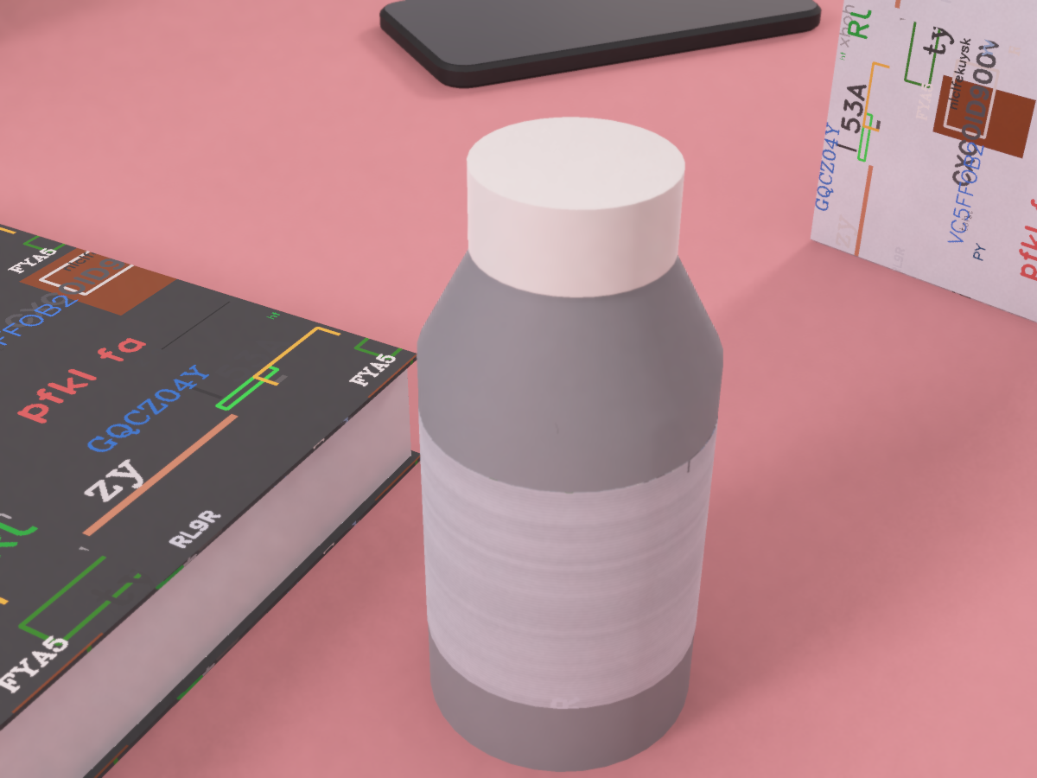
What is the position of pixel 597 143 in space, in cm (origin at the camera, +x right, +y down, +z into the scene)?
(1.1, -3.5, 19.3)

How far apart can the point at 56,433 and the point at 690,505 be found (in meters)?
0.124

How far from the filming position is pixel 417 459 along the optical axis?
29.3 cm

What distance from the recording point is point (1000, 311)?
1.139ft

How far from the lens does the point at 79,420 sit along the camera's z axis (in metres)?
0.260

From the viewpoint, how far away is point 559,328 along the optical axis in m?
0.184

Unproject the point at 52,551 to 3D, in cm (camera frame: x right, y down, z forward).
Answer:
(-7.8, 2.7, 22.8)

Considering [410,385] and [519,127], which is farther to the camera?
[410,385]

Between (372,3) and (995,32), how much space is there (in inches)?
11.38

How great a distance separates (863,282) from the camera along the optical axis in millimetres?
359

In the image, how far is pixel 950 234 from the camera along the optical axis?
34.7 cm

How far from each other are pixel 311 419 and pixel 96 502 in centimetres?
4.3

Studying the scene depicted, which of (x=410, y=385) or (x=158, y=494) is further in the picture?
(x=410, y=385)

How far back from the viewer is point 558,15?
506 mm

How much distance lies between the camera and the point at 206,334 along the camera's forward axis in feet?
0.936

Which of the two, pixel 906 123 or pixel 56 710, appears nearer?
pixel 56 710

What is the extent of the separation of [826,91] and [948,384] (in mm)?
180
